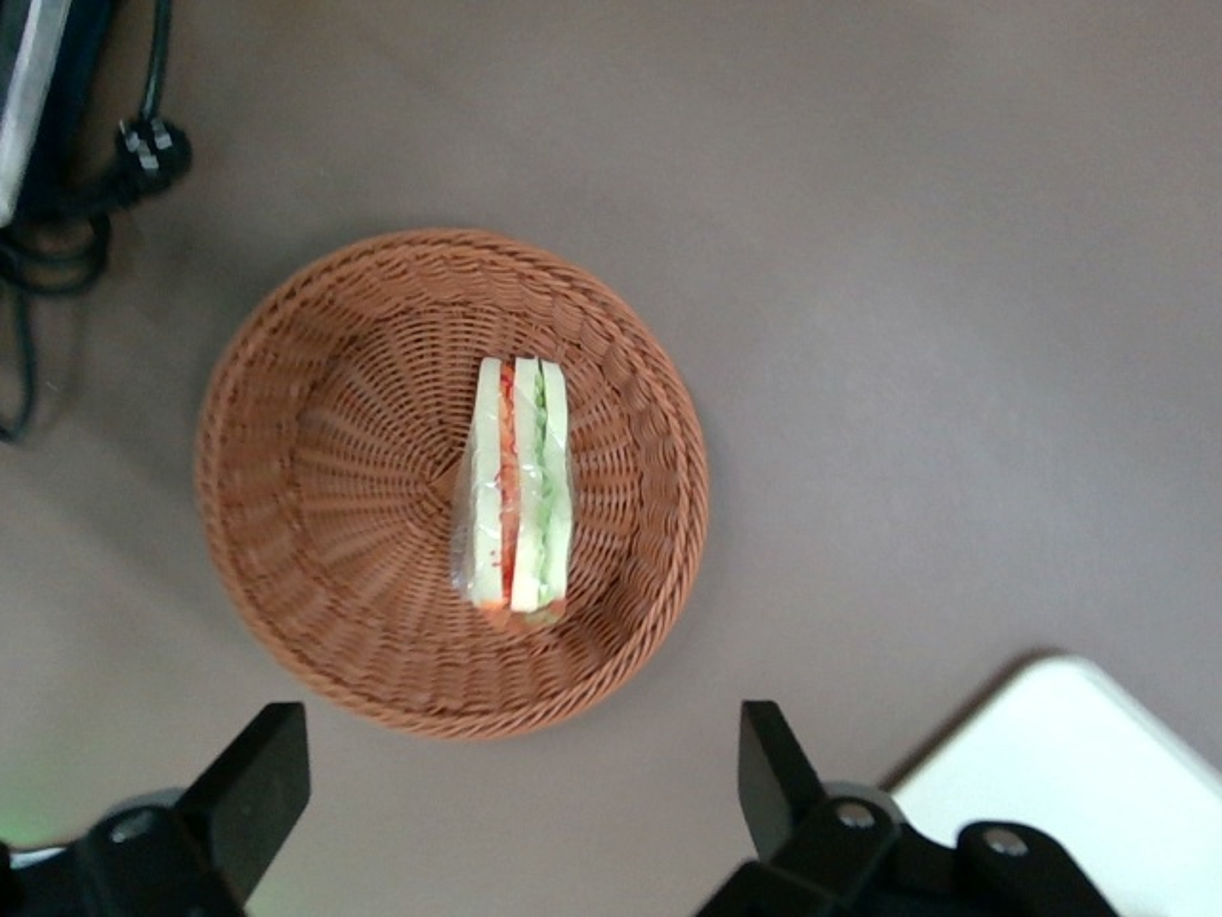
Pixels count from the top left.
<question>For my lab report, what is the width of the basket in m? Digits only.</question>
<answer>0.292</answer>
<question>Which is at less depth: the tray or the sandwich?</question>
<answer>sandwich</answer>
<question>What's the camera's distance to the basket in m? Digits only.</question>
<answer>0.460</answer>
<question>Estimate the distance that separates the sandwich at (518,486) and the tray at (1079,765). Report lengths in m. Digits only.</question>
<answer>0.411</answer>
